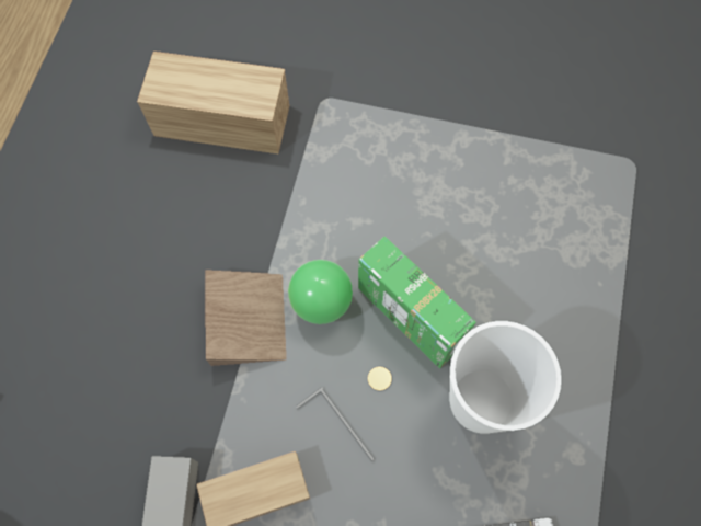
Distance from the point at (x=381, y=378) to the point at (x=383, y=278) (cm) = 10 centimetres
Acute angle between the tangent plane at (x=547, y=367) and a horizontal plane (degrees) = 83°
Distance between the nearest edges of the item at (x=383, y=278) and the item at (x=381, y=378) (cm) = 3 centimetres
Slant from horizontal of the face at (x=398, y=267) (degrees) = 0°
